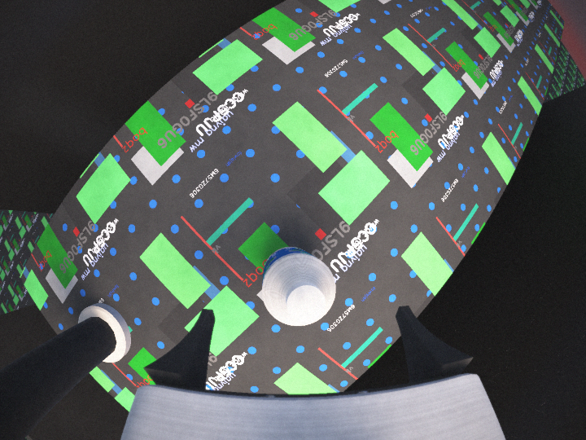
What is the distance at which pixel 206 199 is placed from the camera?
0.33 m

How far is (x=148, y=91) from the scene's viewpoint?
1.765ft

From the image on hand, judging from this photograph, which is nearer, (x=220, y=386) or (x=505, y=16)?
(x=220, y=386)

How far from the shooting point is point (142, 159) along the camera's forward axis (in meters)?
0.32

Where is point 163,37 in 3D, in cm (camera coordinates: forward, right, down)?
(43.0, -27.5, -38.8)

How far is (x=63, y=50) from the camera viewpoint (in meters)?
0.26

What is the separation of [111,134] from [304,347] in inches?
25.40

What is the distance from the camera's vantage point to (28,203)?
1.343 feet

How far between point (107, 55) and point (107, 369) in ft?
1.80

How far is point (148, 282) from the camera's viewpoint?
31.8cm

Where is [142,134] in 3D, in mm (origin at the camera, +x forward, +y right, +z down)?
(322, -212, -121)

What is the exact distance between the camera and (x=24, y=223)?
1084mm

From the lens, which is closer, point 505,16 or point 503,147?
point 503,147

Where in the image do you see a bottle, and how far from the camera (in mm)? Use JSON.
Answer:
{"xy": [301, 292], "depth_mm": 198}

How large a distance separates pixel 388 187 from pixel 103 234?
40.9cm

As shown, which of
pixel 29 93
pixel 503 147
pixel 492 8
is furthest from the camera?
pixel 492 8

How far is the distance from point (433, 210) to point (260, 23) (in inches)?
15.67

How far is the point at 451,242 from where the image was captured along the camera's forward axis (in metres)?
0.36
